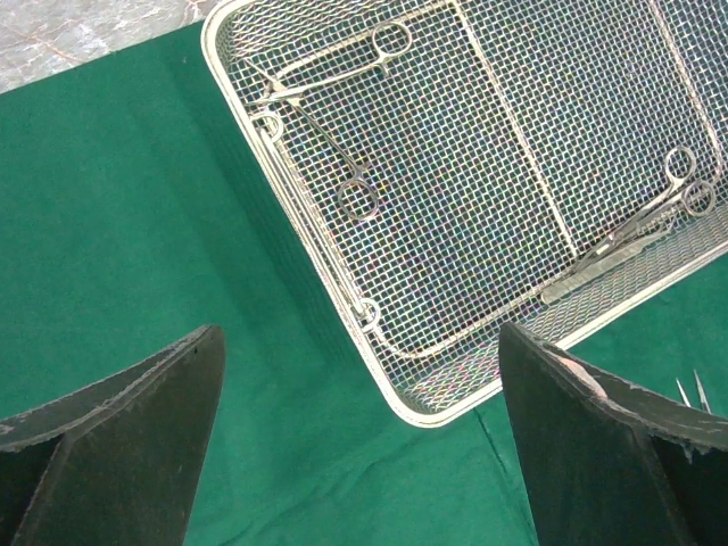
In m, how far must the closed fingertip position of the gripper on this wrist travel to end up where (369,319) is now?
0.176

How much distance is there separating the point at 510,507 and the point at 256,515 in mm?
174

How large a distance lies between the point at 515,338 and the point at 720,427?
0.058 metres

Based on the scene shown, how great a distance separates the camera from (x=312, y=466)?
1.042 ft

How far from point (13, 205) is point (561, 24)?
1.266 feet

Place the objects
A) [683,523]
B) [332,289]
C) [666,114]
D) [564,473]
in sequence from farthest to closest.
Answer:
[666,114], [332,289], [564,473], [683,523]

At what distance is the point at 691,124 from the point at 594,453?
38.7 cm

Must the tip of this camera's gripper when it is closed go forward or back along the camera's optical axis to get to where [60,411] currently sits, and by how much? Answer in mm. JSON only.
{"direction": "back", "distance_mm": 65}

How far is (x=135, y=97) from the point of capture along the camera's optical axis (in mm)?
304

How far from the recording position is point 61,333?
292mm

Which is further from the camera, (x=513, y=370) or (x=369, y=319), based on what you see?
(x=369, y=319)

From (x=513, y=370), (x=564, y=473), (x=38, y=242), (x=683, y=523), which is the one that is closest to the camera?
(x=683, y=523)

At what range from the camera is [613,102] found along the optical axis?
1.188 feet

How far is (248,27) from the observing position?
0.278m

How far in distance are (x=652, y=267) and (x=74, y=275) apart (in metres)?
0.368

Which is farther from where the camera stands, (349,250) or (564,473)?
(349,250)

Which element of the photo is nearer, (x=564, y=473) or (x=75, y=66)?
(x=564, y=473)

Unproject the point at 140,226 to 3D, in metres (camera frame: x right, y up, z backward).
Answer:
(-0.138, 0.028, -0.302)

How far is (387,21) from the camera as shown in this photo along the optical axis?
33.1 cm

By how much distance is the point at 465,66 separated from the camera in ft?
1.133

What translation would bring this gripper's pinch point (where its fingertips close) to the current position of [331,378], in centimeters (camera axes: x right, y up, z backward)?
(-2.0, -5.0, -17.2)

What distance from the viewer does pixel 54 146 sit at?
0.294 m

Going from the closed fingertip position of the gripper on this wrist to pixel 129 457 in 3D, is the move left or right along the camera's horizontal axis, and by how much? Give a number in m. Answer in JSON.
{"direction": "left", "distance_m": 0.041}

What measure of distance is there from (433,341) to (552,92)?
0.199 metres

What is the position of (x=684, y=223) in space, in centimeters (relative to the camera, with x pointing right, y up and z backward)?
(24.2, 3.7, -36.8)

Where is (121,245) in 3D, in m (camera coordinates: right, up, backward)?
(-0.149, 0.017, -0.300)

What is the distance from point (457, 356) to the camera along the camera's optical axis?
0.334m
